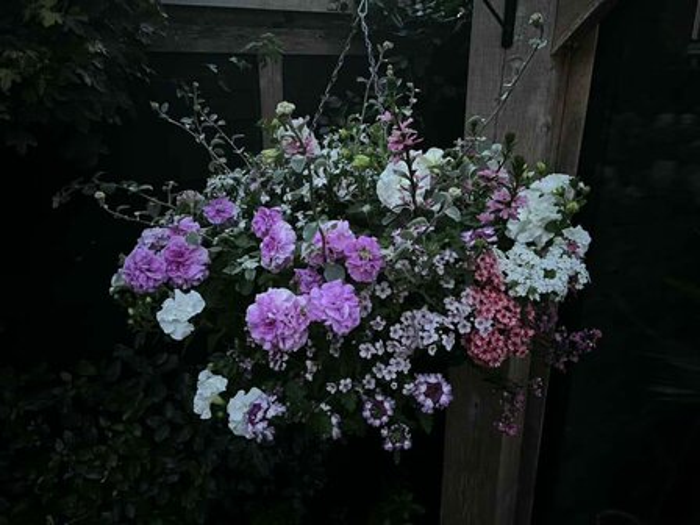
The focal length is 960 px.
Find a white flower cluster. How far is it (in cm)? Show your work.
Pixel: (542, 271)
Edge pixels: (500, 267), (588, 274)
Size in pixels = √((588 - 500)² + (274 - 267)²) = 88 px
Actual size ≈ 10.9 cm
Depth = focal length · actual size / size in pixels = 960 · 10.9 / 88 = 118.9 cm
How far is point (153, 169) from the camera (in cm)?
169.4
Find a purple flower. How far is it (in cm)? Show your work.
Pixel: (278, 321)
Edge pixels: (260, 294), (297, 349)
Size in pixels = √((297 - 260)² + (349 - 294)²) = 66 px
Actual size ≈ 7.7 cm
Depth = focal length · actual size / size in pixels = 960 · 7.7 / 66 = 112.0 cm
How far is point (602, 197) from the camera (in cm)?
142.9
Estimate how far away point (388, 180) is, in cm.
118.6
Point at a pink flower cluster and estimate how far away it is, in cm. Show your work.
Pixel: (496, 317)
Edge pixels: (485, 252), (502, 361)
Size in pixels = √((502 - 485)² + (361 - 252)²) = 110 px
Actual size ≈ 13.7 cm
Depth = focal length · actual size / size in pixels = 960 · 13.7 / 110 = 119.6 cm
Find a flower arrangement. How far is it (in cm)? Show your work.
Pixel: (355, 269)
Edge pixels: (111, 288), (585, 250)
Size in pixels = √((585 - 111)² + (288 - 250)²) = 476 px
Actual size ≈ 59.5 cm
Depth = focal length · actual size / size in pixels = 960 · 59.5 / 476 = 120.0 cm
